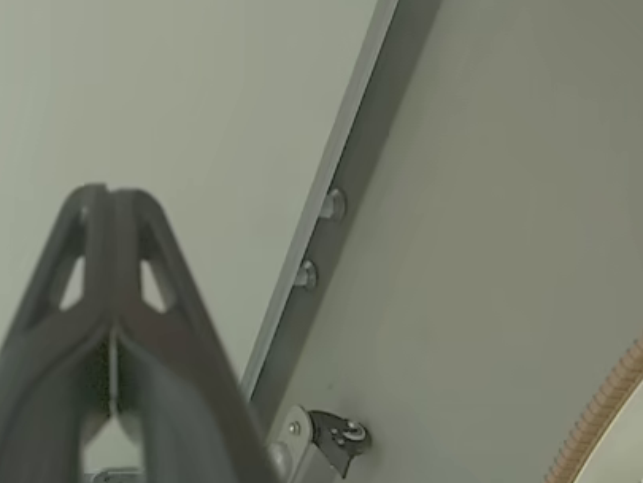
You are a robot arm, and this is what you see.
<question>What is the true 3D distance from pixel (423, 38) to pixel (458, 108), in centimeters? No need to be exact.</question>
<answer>Around 8 cm.</answer>
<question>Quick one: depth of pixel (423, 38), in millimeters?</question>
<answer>727 mm from the camera.</answer>
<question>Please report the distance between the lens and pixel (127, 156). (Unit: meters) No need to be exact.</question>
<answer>Approximately 0.70 m.</answer>
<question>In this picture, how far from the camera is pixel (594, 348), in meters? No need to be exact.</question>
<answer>Approximately 0.57 m.</answer>
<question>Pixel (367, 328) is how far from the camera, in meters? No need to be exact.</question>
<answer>Close to 0.79 m.</answer>
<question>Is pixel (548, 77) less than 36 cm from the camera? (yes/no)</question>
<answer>No.</answer>
